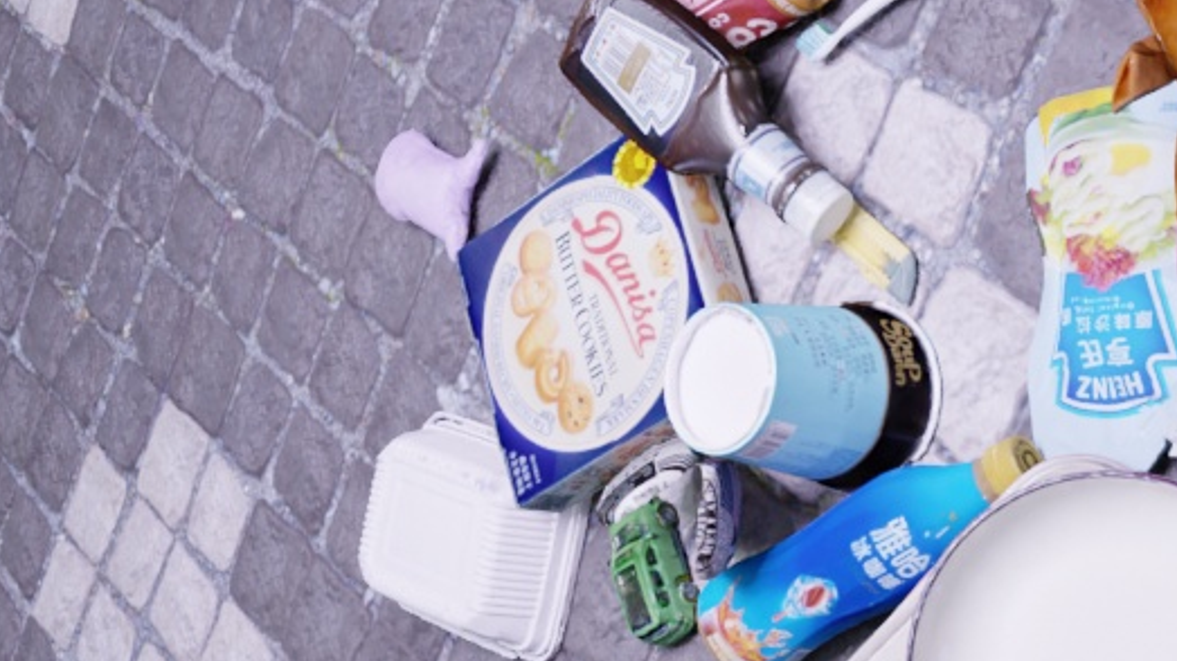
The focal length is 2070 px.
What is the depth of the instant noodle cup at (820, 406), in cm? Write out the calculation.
Opposite edges: (663, 394), (942, 394)
True span: about 14.8 cm
Apparent span = 942 - 663 = 279 px
Depth = focal length * true span / apparent span = 2070 * 14.8 / 279 = 109.8 cm
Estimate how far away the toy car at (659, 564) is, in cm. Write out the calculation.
Opposite edges: (632, 508), (672, 647)
True span: about 8.6 cm
Apparent span = sqrt((672 - 632)^2 + (647 - 508)^2) = 145 px
Depth = focal length * true span / apparent span = 2070 * 8.6 / 145 = 122.8 cm
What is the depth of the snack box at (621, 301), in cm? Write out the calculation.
Opposite edges: (490, 399), (734, 230)
True span: about 17.8 cm
Apparent span = sqrt((734 - 490)^2 + (399 - 230)^2) = 297 px
Depth = focal length * true span / apparent span = 2070 * 17.8 / 297 = 124.1 cm
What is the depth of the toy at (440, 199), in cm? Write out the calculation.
Opposite edges: (480, 139), (447, 253)
True span: about 8.0 cm
Apparent span = sqrt((480 - 447)^2 + (253 - 139)^2) = 119 px
Depth = focal length * true span / apparent span = 2070 * 8.0 / 119 = 139.2 cm
